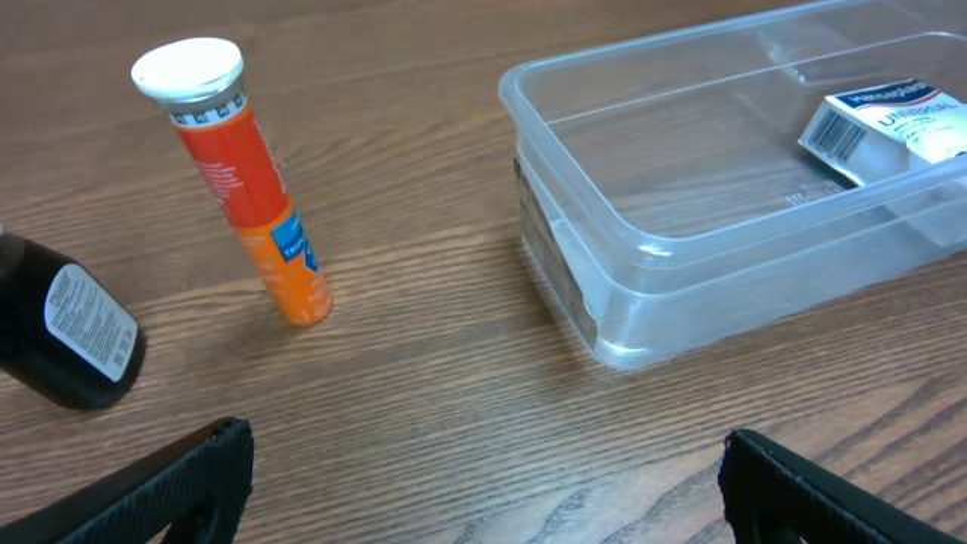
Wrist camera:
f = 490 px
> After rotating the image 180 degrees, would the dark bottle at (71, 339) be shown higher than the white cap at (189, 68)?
yes
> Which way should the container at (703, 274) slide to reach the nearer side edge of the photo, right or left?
right
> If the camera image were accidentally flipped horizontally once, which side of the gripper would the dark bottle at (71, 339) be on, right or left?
right
